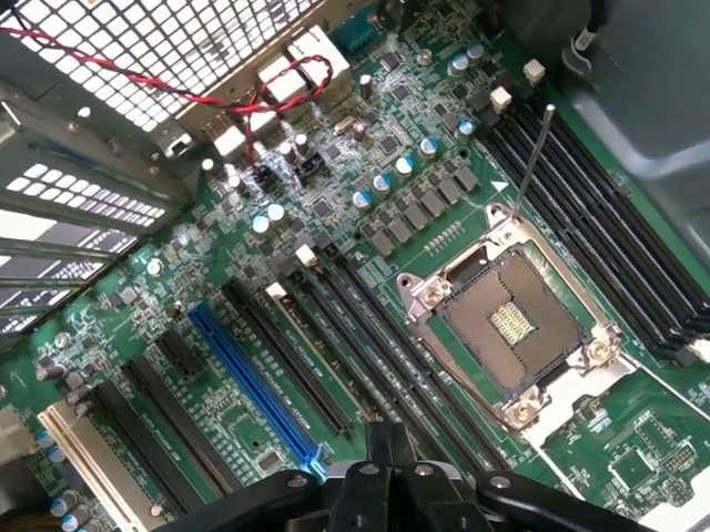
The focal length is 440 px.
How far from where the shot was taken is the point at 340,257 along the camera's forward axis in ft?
0.69

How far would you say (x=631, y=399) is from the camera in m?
0.21

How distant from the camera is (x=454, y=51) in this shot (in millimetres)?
219

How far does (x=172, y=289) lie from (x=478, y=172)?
0.16 m

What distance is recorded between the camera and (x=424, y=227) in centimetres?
21.6

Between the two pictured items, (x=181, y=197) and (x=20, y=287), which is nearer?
(x=20, y=287)

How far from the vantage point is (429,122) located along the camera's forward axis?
8.58 inches

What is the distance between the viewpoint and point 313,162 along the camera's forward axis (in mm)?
211

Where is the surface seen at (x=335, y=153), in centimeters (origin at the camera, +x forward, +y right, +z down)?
(21.7, -0.9, -5.9)

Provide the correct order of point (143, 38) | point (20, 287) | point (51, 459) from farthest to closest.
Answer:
point (51, 459) → point (20, 287) → point (143, 38)

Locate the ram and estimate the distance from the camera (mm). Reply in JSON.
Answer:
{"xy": [324, 353], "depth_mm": 214}

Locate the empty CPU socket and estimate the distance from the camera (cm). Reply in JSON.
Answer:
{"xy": [513, 321], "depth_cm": 21.3}

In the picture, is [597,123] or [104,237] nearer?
[104,237]

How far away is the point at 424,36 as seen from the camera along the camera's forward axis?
8.64 inches

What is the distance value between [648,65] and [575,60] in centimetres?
3.3

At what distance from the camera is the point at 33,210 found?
13.8 centimetres

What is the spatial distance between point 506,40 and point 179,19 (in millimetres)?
159

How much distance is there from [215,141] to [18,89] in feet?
0.29

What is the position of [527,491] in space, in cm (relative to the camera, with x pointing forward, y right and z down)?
(9.4, 3.8, 4.8)
